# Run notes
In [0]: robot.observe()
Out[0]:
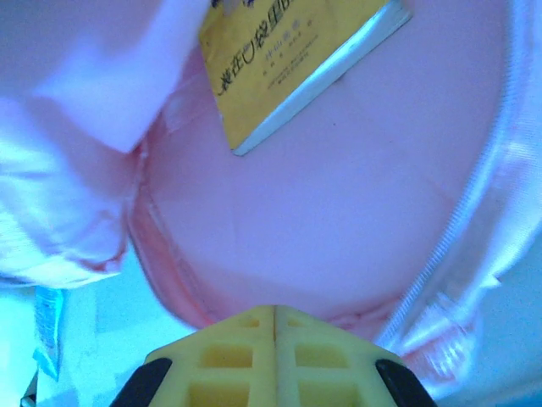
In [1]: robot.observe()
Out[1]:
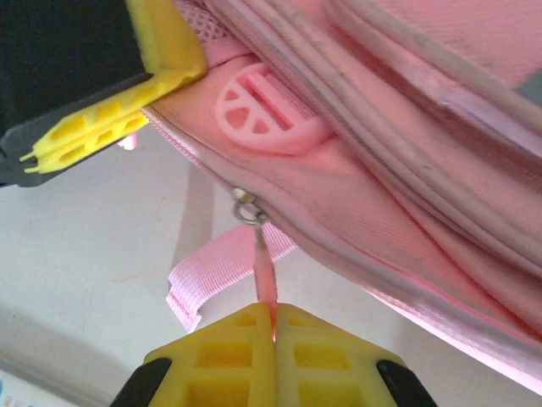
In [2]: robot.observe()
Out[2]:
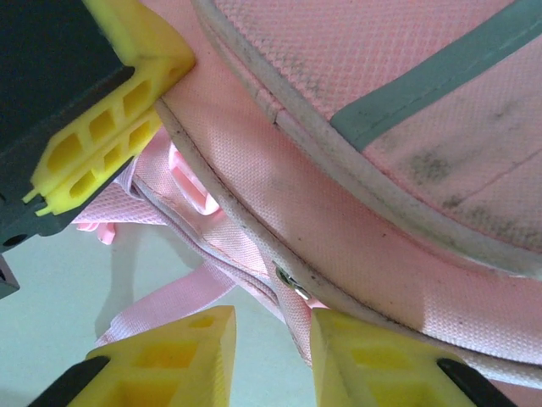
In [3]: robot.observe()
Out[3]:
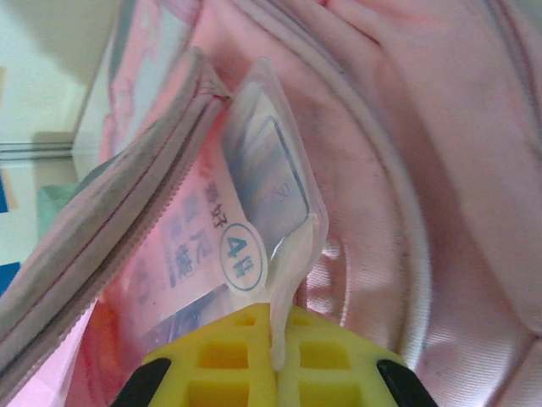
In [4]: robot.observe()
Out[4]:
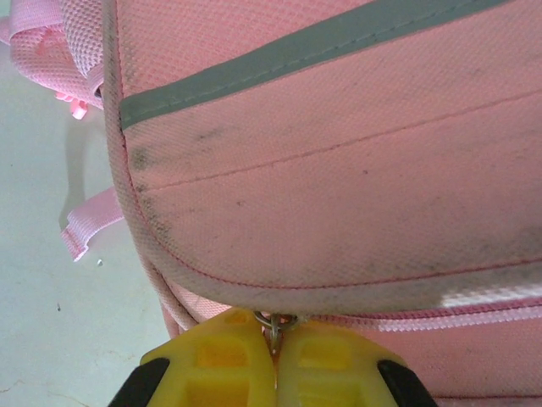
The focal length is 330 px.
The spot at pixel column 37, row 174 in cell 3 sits 29.0 inches from the camera.
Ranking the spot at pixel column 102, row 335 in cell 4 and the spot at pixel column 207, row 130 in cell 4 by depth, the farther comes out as the spot at pixel column 102, row 335 in cell 4.
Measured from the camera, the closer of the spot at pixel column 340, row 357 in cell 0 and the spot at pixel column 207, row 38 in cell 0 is the spot at pixel column 340, row 357 in cell 0.
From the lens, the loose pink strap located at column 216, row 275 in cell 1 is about 6.7 inches away.
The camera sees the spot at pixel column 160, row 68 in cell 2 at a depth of 3.3 inches.
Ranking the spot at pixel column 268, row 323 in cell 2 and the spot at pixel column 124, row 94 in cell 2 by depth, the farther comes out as the spot at pixel column 268, row 323 in cell 2.
